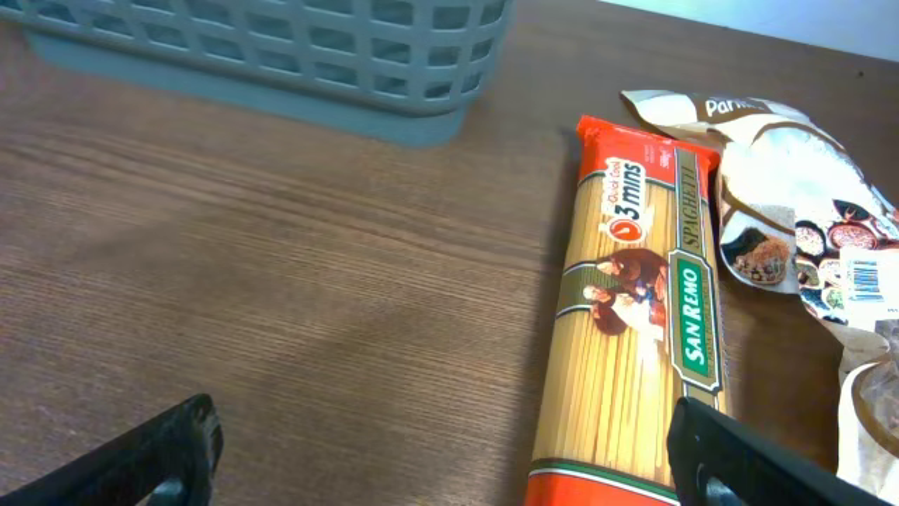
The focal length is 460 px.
Prompt: Which gripper-frame move puts the fingers right at the basket at (372,68)?
Response: 0.044 m to the left, 0.059 m up, 0.216 m forward

Prompt: Test item: indicate whether the spaghetti pack at (635,352) is located left or right of the gripper.
Response: right

